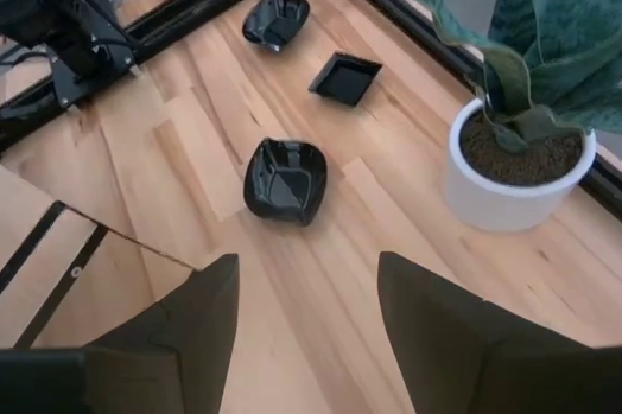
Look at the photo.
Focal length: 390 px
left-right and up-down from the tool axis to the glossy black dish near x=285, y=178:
Left 0.2 centimetres, down 5.3 centimetres.
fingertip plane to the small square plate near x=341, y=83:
36.0 centimetres.
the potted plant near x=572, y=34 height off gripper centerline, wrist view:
Up 6.9 centimetres.
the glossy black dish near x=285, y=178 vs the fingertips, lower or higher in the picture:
Higher.
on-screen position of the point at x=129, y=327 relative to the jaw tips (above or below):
Below.
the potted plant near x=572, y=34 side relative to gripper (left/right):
Right.
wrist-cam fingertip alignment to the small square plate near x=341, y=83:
Right 6.3 centimetres, up 3.0 centimetres.
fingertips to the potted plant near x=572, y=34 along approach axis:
14.1 centimetres.
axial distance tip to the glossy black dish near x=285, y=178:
26.2 centimetres.
